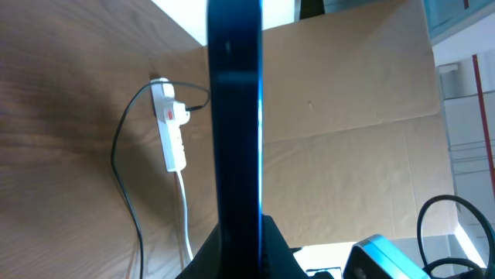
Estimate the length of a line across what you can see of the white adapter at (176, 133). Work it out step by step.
Physical size ≈ 19.4 cm
Endpoints: (167, 83), (183, 168)
Size in pixels = sqrt((183 - 167)^2 + (168 - 83)^2) = 86 px
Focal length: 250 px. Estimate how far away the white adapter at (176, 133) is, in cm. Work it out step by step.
Depth = focal length * physical size / size in pixels = 250 * 19.4 / 86 = 56.4 cm
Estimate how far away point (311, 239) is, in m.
0.950
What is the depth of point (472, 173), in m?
2.782
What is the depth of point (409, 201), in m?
0.856
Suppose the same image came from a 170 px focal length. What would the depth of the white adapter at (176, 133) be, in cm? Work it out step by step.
Depth = focal length * physical size / size in pixels = 170 * 19.4 / 86 = 38.3 cm
